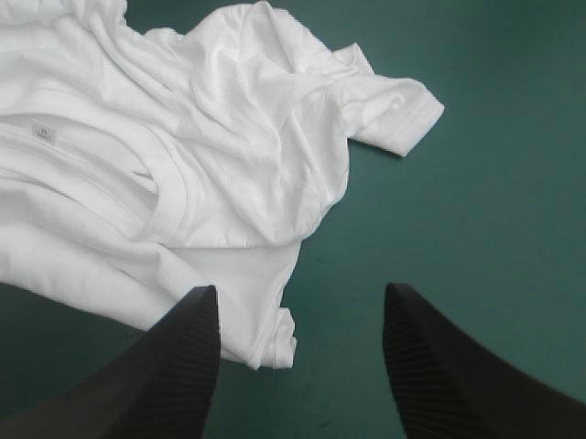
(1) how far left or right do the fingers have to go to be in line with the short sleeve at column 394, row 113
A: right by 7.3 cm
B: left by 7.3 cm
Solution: A: right by 7.3 cm
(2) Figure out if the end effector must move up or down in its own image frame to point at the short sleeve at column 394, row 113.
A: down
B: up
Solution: B: up
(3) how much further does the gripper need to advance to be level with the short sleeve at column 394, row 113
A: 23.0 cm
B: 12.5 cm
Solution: A: 23.0 cm
